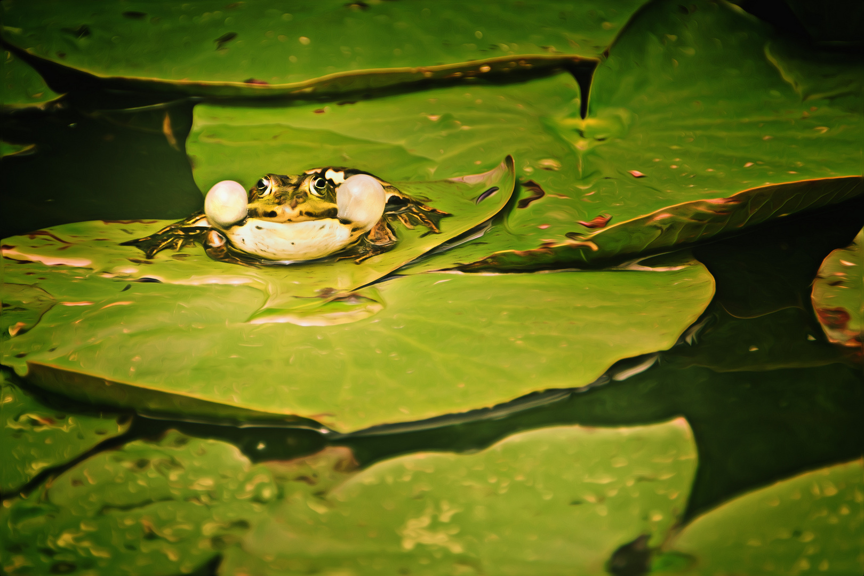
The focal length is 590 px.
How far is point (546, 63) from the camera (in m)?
0.218
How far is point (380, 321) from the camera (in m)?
0.138
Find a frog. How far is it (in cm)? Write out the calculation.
Location: (298, 220)
Edge pixels: (122, 244), (446, 213)
Size in pixels = √((446 - 122)² + (244 - 213)²) = 325 px
True size ≈ 9.3 cm
Depth = focal length · true size / size in pixels = 590 · 9.3 / 325 = 16.9 cm
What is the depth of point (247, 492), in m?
0.112
